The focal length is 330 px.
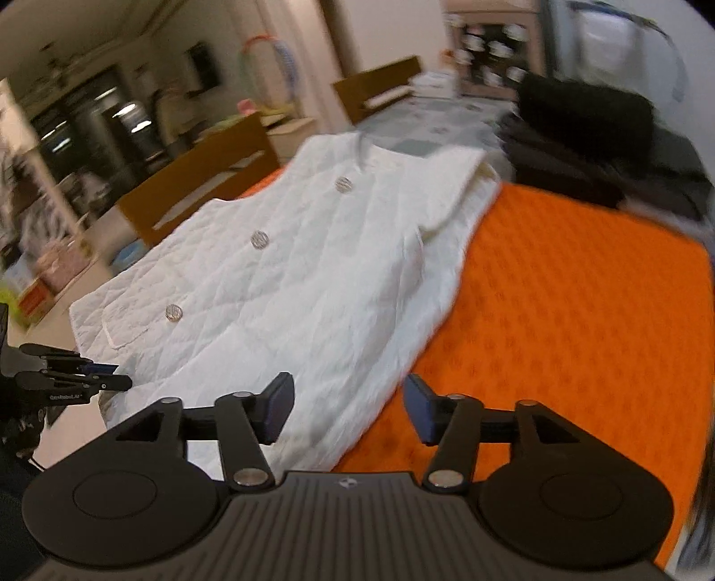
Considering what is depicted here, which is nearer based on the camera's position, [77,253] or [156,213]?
[156,213]

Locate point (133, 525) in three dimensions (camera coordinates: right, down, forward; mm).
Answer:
(-37, 37, 37)

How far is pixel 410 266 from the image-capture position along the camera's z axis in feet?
0.913

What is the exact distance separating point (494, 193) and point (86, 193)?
4.298 metres

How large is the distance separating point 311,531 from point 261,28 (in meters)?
3.645

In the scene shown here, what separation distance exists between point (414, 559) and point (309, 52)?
10.871ft

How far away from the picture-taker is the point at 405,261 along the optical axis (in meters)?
0.278

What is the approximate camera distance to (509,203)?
38.5 cm

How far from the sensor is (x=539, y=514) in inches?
1.65

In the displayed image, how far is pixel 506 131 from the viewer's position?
38.7 cm

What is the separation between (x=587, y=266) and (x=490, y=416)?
29.7cm

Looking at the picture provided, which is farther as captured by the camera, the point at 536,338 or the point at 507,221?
the point at 507,221

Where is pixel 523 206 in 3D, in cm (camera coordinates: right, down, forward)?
(21.8, -12.4, 37.5)

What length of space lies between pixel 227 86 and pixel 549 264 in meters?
4.290

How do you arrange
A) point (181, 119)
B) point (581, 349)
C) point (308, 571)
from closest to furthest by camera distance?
point (308, 571) < point (581, 349) < point (181, 119)

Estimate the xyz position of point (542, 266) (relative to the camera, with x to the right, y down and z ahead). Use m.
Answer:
(0.195, -0.038, 0.304)

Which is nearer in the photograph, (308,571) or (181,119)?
(308,571)

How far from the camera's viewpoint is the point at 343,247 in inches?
12.60

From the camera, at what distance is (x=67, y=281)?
177.3 centimetres

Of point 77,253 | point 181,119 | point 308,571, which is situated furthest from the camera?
point 181,119

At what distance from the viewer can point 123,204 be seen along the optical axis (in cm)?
60.3

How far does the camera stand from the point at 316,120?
2.863 metres

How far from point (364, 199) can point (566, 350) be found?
266 mm
